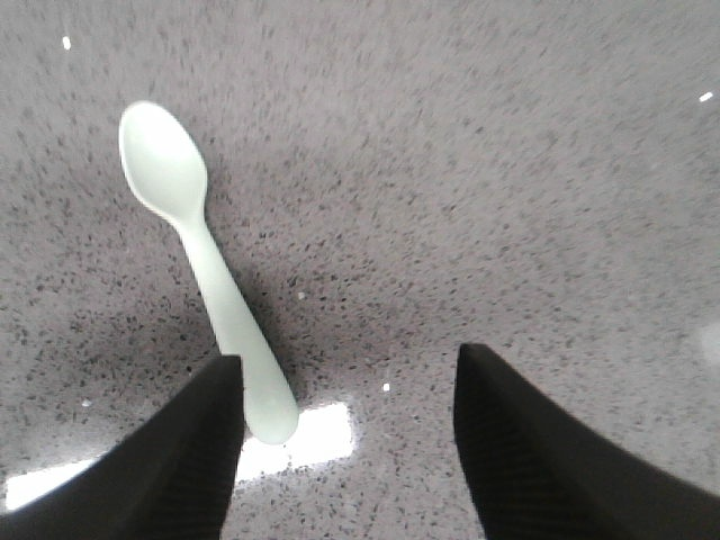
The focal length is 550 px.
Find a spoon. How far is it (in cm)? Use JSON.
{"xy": [163, 165], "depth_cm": 23.7}
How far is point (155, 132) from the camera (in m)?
0.239
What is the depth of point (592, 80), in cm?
30.3
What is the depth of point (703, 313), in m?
0.292
